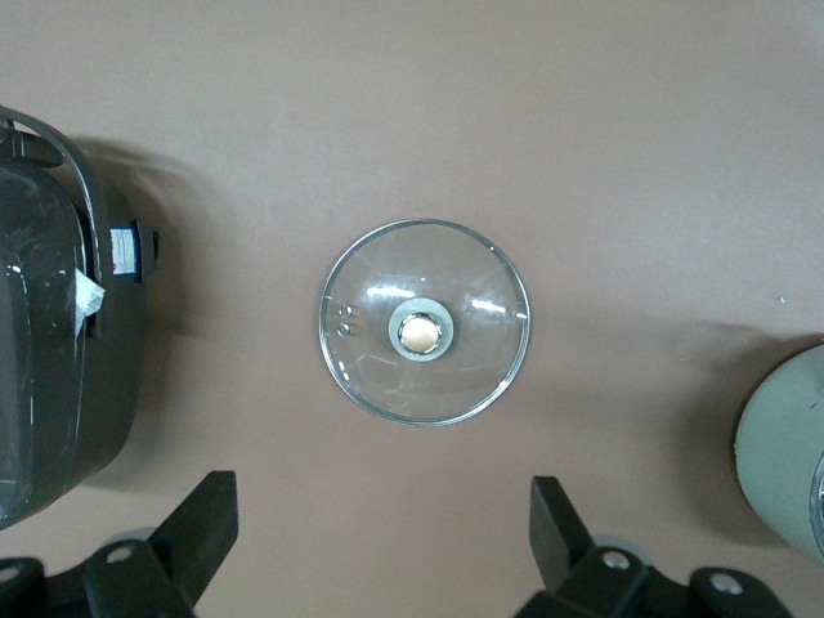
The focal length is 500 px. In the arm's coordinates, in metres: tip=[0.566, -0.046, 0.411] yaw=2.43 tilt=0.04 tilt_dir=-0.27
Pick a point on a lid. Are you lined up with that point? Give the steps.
Lid: at (425, 308)
Where the gripper would land: (419, 337)
Error right in the picture ~ 0.006 m
Error up in the picture ~ 0.029 m
Picture right, in the arm's axes = (cos(yaw), sin(yaw)) = (cos(2.43), sin(2.43)) = (-0.757, 0.653)
Picture up, in the arm's axes = (-sin(yaw), cos(yaw)) = (-0.653, -0.757)
Move = error right * picture right + error up * picture up = 0.006 * (-0.757, 0.653) + 0.029 * (-0.653, -0.757) = (-0.023, -0.018) m
Target = tip + move = (0.566, -0.046) + (-0.023, -0.018) = (0.543, -0.064) m
Distance to move = sqrt((-0.023)**2 + (-0.018)**2) = 0.029 m
Lined up (within 0.02 m)? 0.029 >= 0.02, so no
